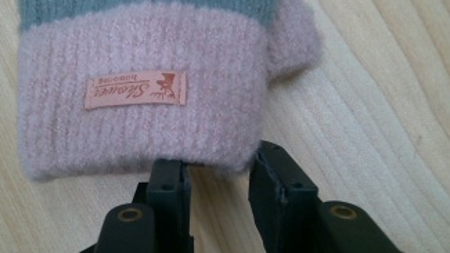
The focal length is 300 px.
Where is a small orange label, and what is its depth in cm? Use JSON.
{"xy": [136, 89], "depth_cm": 10.3}
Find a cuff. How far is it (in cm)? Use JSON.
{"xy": [140, 116], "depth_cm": 10.3}
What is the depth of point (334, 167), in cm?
12.3
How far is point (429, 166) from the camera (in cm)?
12.2
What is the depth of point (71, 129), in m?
0.11
